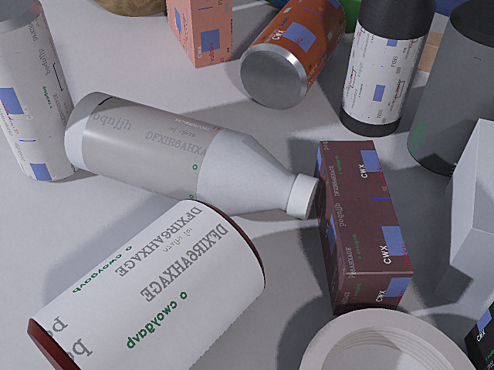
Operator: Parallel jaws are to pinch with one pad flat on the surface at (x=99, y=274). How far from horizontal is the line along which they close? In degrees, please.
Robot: 60
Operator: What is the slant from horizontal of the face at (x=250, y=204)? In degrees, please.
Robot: 89
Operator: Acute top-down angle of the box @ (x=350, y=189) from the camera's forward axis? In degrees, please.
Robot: 2
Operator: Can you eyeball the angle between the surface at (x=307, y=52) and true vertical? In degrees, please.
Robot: 43
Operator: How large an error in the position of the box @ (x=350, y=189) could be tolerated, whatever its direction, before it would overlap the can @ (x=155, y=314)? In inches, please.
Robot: 1.7
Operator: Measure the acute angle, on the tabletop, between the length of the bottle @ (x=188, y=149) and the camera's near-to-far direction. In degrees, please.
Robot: 68
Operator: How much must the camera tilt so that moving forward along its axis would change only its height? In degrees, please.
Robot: 43
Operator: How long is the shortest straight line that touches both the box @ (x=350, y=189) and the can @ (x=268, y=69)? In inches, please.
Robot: 3.3
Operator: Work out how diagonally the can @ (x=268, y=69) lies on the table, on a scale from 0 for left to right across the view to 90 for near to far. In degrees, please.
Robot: 65
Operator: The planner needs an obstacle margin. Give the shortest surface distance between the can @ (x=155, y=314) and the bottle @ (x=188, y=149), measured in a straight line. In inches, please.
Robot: 0.9
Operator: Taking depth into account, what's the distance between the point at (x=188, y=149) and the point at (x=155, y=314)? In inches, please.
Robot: 4.9
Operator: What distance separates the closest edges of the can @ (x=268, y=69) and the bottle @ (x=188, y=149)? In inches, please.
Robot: 3.3
